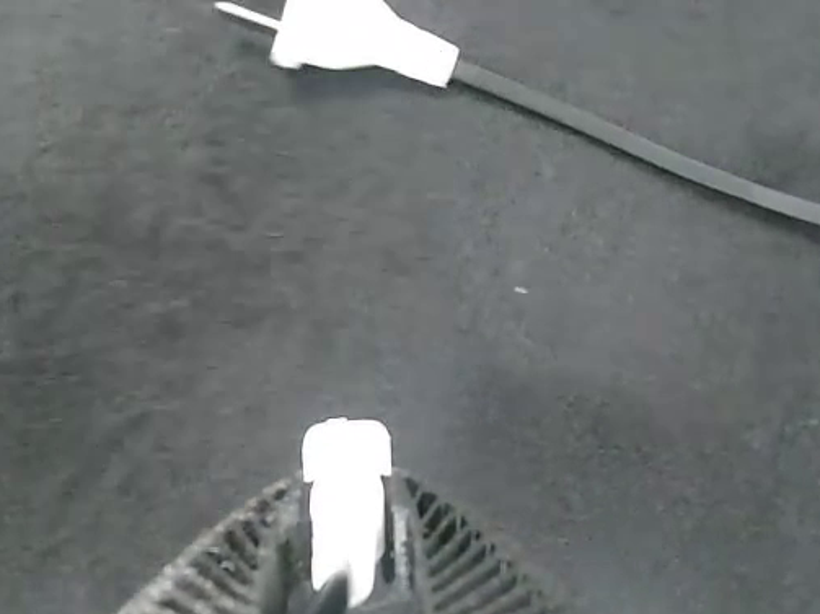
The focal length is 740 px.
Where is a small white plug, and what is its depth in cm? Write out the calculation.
Pixel: (348, 473)
Edges: (310, 512), (383, 512)
Size in the image = 383 - 310 = 73 px
True size ≈ 1.2 cm
Distance = focal length × true size / size in the image = 740 × 1.2 / 73 = 12.2 cm
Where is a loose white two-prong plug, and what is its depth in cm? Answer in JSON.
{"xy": [362, 35], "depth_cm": 17.1}
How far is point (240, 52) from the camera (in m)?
0.172
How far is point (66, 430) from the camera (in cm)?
17.4
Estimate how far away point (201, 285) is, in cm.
17.5
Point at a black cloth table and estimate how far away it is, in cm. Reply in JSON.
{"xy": [75, 295], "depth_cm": 17.3}
